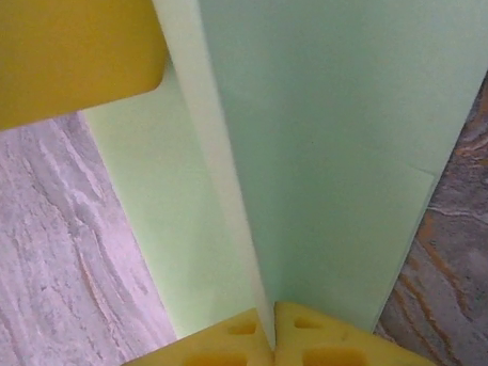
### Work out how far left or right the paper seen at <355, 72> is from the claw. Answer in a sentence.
To be in line with the paper seen at <355, 72>, the fingertips should slide 1.5 cm right.

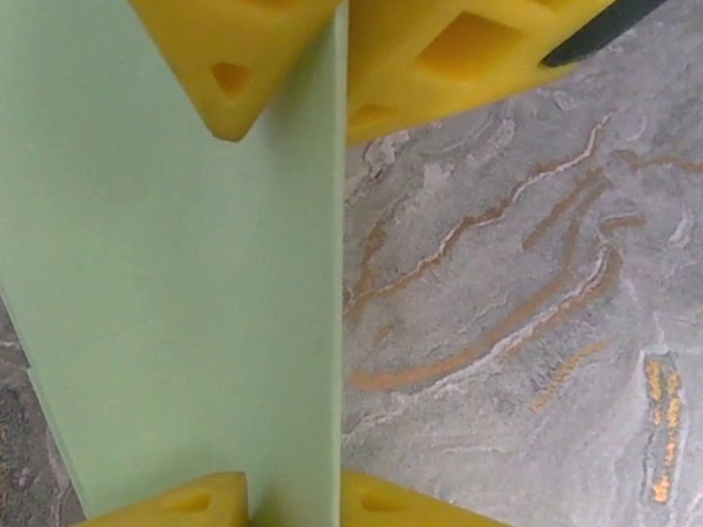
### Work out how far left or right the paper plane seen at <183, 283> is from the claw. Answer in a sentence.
To be in line with the paper plane seen at <183, 283>, the fingertips should slide 1.7 cm left.

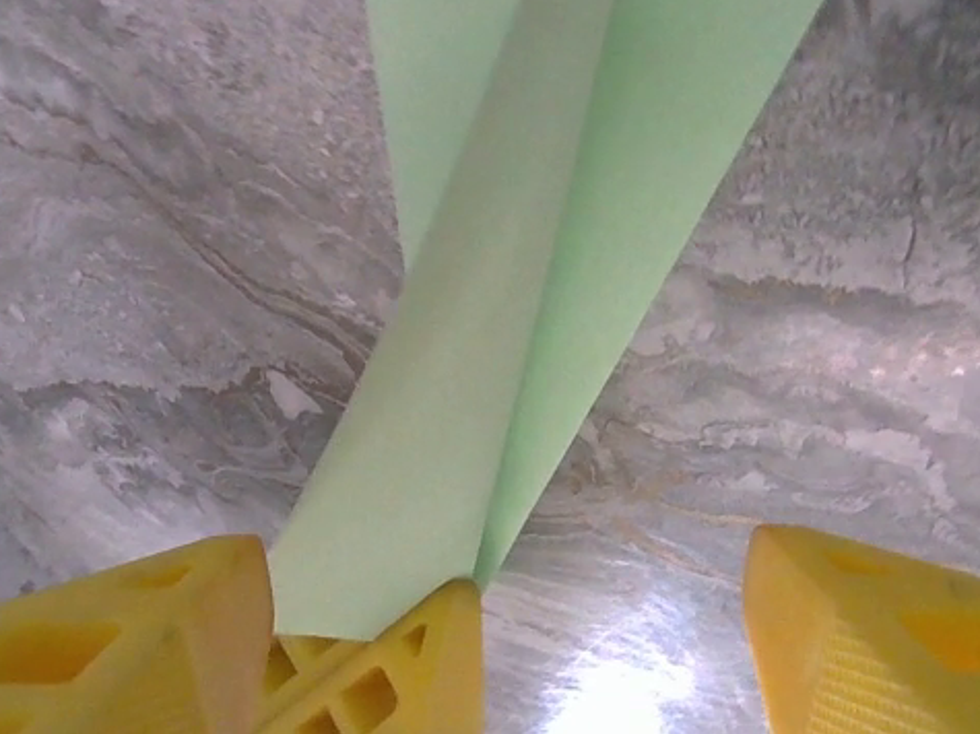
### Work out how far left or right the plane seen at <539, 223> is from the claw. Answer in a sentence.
To be in line with the plane seen at <539, 223>, the fingertips should slide 0.6 cm right.

